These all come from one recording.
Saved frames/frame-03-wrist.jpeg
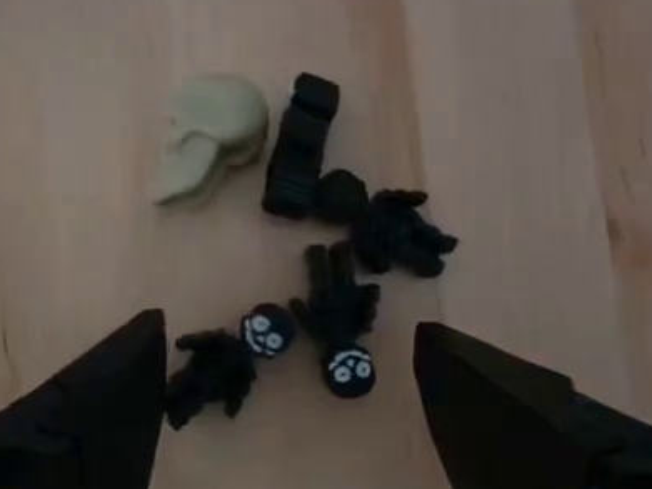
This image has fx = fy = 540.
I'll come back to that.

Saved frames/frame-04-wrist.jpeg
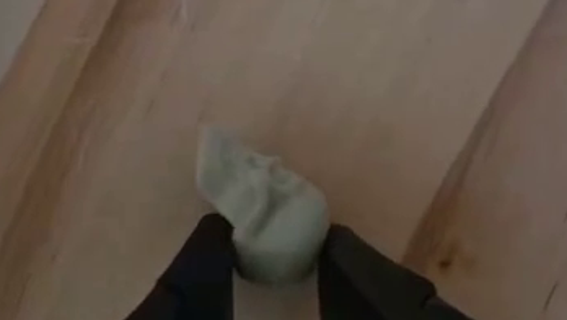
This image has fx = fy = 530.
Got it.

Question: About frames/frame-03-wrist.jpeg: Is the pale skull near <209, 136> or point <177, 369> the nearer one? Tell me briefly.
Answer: Going with point <177, 369>.

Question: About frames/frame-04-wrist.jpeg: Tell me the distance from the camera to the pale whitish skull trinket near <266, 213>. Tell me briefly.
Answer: About 9.7 cm from the camera.

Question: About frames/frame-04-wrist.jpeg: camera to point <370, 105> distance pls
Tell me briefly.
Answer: About 11.4 cm from the camera.

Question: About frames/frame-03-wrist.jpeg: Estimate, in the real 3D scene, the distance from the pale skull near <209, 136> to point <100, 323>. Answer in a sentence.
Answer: My estimate is 5.1 cm.

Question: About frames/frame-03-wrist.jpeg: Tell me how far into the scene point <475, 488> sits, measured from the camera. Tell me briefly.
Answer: Approximately 8.6 cm.

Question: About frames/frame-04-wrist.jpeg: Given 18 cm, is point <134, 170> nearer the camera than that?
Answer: yes

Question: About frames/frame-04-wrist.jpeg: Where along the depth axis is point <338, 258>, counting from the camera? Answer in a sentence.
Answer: I'd estimate 9.0 cm.

